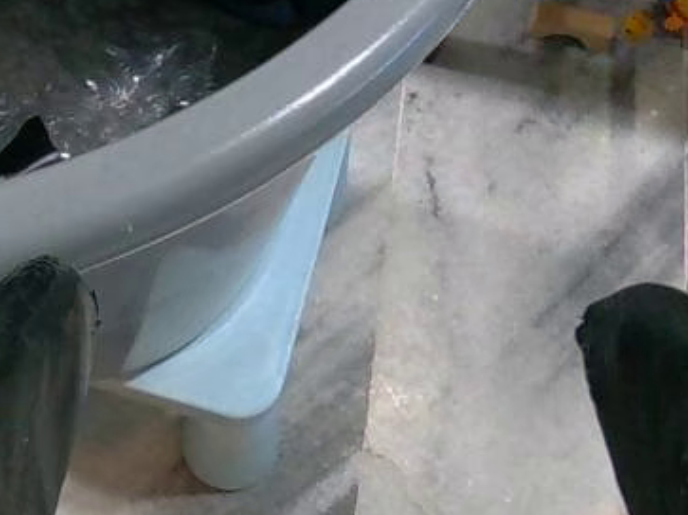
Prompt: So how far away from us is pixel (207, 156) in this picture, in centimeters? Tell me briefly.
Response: The camera is separated from pixel (207, 156) by 12.4 cm.

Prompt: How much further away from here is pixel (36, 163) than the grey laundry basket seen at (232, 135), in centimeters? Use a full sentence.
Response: The difference in camera distance, pixel (36, 163) minus the grey laundry basket seen at (232, 135), is 5.0 cm.

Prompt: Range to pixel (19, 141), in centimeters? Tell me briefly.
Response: Pixel (19, 141) sits 17.4 cm from the camera.

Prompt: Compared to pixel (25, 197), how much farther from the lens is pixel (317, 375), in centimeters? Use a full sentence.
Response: How much farther pixel (317, 375) is than pixel (25, 197) from the camera: 53.7 cm.

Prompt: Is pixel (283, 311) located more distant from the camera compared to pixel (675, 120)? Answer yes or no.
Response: no

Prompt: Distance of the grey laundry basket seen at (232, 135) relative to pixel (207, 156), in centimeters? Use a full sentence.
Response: The real-world distance between pixel (207, 156) and the grey laundry basket seen at (232, 135) is approximately 0.6 cm.

